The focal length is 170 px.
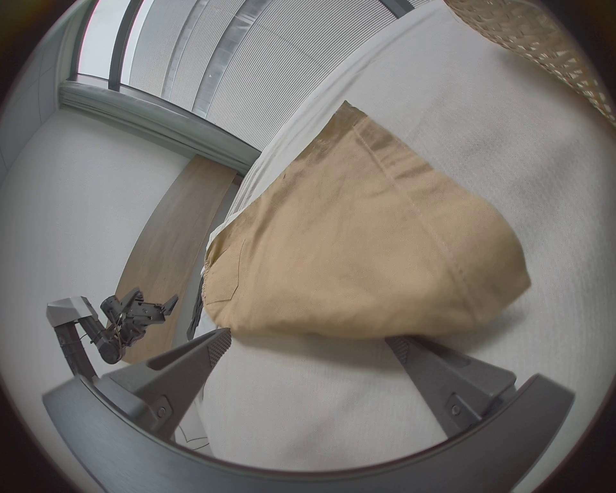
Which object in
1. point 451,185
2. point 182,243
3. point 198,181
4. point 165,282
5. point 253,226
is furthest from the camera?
point 198,181

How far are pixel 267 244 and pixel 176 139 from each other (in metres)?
1.444

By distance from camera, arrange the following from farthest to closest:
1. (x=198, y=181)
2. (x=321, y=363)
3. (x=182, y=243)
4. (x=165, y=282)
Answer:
(x=198, y=181)
(x=182, y=243)
(x=165, y=282)
(x=321, y=363)

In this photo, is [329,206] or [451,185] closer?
[451,185]

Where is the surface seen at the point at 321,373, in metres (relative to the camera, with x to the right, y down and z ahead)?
(0.009, 0.081, 0.091)

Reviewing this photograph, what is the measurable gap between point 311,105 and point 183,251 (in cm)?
100.5

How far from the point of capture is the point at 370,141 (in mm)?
125

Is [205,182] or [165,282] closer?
[165,282]

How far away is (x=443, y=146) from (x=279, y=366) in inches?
8.03

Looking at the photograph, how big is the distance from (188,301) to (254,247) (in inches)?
34.50

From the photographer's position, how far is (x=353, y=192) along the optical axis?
0.405 ft

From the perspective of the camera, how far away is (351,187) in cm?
12.7

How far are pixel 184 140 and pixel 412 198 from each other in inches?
60.38

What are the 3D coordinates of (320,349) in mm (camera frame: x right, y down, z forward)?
(9, 68, 101)

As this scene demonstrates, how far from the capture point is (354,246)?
4.04 inches

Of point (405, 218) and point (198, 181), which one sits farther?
point (198, 181)

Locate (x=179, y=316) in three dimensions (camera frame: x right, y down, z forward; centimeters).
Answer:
(-70.9, 38.4, 74.0)

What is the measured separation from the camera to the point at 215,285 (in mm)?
296

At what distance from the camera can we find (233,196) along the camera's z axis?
1.270 m

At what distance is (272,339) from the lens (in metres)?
0.151

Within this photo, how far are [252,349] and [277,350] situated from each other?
0.199 feet

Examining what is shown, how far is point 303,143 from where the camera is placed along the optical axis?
1.002ft

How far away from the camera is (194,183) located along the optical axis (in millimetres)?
1036
